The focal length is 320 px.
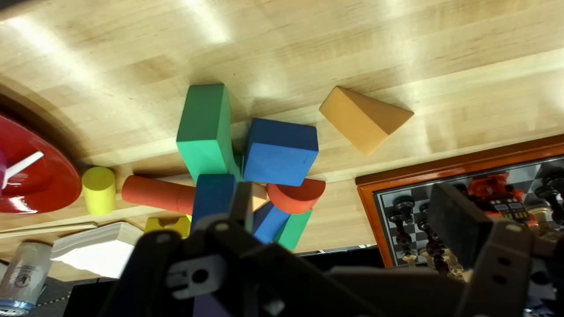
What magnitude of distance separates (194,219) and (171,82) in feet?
0.451

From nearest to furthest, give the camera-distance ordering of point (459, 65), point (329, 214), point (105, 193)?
point (459, 65) → point (105, 193) → point (329, 214)

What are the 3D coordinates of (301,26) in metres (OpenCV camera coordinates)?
(0.016, -0.113, 0.277)

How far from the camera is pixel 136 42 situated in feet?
0.935

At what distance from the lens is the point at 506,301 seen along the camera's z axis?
7.4 cm

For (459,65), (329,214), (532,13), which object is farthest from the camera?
(329,214)

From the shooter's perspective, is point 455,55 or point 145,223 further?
point 145,223

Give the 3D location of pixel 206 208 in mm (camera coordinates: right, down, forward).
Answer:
(-70, 46, 297)

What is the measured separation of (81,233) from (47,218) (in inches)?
2.35

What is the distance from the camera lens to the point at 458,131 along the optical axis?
38.9 centimetres

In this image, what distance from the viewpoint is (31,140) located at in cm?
36.3

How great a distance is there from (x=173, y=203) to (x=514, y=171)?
450 mm

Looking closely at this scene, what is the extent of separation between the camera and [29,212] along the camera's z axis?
476 millimetres

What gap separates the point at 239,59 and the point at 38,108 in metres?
0.228

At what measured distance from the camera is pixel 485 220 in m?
0.125

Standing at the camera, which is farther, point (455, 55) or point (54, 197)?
point (54, 197)

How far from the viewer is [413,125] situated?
1.243 ft

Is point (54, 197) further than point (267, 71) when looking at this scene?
Yes

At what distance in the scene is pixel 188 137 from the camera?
283 millimetres

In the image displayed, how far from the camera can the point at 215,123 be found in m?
0.291

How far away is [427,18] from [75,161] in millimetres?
436

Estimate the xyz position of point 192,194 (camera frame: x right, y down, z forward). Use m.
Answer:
(-0.118, 0.047, 0.425)

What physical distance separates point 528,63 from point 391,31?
0.482ft
